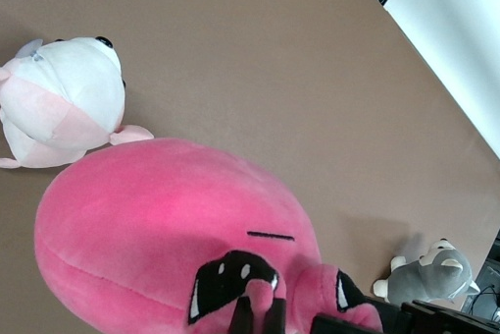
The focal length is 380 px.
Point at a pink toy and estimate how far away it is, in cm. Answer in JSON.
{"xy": [154, 237], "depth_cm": 18.5}
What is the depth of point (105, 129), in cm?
35.2
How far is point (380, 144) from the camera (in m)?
0.781
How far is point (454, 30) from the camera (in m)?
0.827
